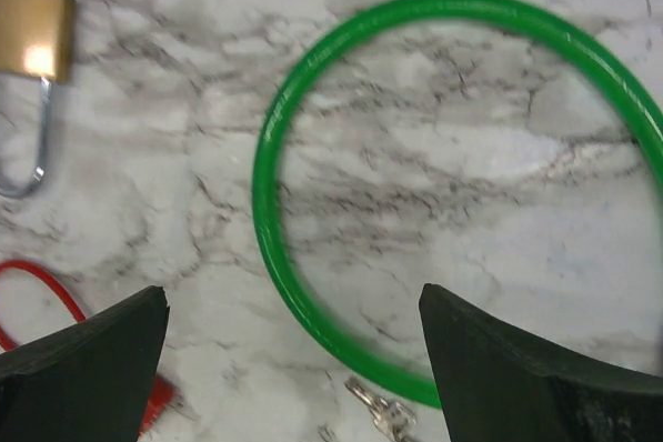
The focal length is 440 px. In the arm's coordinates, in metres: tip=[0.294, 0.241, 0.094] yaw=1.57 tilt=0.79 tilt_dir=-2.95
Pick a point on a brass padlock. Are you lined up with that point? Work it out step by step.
Brass padlock: pixel (22, 22)
Going straight down, the gripper lands at: (329, 261)
Offset right in the picture ≈ -0.158 m
Offset up in the picture ≈ 0.127 m
Picture right, in the arm's axes = (cos(yaw), sin(yaw)) = (cos(1.57), sin(1.57)) = (0.001, 1.000)
Picture up, in the arm's axes = (-sin(yaw), cos(yaw)) = (-1.000, 0.001)
Move = offset right × picture right + offset up × picture up = -0.158 × (0.001, 1.000) + 0.127 × (-1.000, 0.001) = (-0.127, -0.158) m
New position = tip + move = (0.294, 0.241) + (-0.127, -0.158) = (0.167, 0.083) m
Distance to move = √((-0.127)² + (-0.158)²) = 0.203 m
Lined up (within 0.02 m)? 0.203 ≥ 0.02, so no
